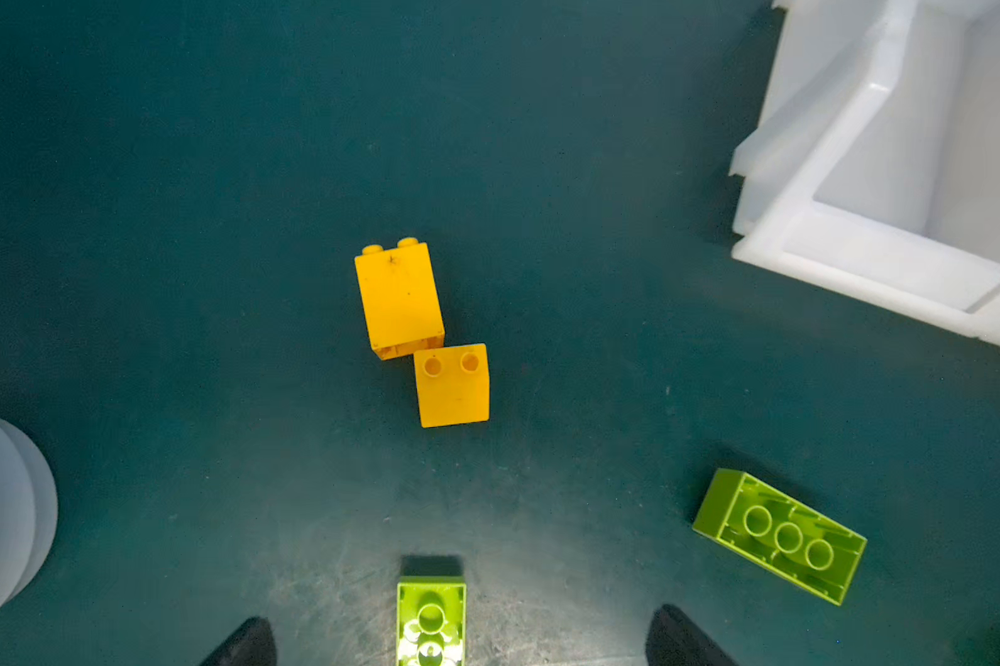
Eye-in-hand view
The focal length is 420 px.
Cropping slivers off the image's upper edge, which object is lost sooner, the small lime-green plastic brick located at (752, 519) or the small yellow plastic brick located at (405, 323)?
the small yellow plastic brick

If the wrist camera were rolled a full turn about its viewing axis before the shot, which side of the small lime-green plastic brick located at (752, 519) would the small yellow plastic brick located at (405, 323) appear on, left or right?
left

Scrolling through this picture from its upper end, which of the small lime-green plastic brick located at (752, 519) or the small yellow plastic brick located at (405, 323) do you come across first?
the small yellow plastic brick

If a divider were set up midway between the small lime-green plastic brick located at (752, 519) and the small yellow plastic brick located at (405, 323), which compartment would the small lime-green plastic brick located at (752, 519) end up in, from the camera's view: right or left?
right

